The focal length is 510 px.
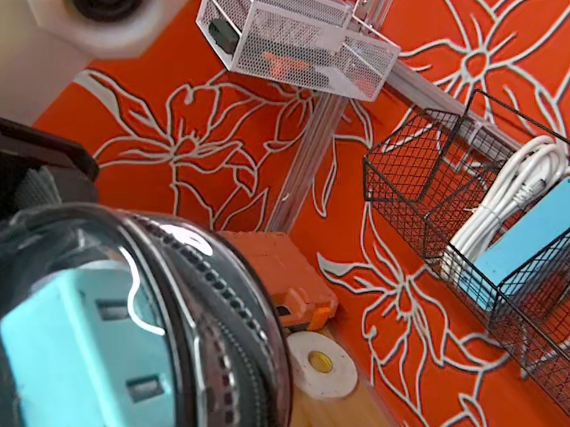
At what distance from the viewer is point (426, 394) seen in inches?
29.41

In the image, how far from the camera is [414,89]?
768 millimetres

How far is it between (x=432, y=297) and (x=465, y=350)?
84 millimetres

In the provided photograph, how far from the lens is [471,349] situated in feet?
2.270

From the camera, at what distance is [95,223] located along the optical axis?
0.126 meters

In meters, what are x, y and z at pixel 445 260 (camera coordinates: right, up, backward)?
(0.171, -0.047, -0.539)

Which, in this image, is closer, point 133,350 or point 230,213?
point 133,350

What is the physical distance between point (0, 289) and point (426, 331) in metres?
0.703

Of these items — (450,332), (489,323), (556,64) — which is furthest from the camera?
(450,332)

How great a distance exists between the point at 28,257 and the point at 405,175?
701 mm

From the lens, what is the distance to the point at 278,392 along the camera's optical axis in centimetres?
12.7

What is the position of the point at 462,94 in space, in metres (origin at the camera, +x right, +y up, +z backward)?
(0.248, 0.154, -0.719)

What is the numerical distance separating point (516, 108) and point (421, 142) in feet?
0.475

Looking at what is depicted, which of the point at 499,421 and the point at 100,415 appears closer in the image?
the point at 100,415

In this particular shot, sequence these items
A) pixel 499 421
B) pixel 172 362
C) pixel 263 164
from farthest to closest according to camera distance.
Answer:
1. pixel 263 164
2. pixel 499 421
3. pixel 172 362

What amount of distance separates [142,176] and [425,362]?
52.8cm

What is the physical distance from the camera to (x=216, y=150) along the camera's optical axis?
2.889 feet

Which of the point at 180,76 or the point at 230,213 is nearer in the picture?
the point at 180,76

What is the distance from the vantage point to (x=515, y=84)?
25.78 inches

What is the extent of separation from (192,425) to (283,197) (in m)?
0.919

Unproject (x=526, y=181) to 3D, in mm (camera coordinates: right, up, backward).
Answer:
(257, 31, -543)

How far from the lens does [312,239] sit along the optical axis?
0.988 metres

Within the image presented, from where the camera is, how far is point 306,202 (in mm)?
1009
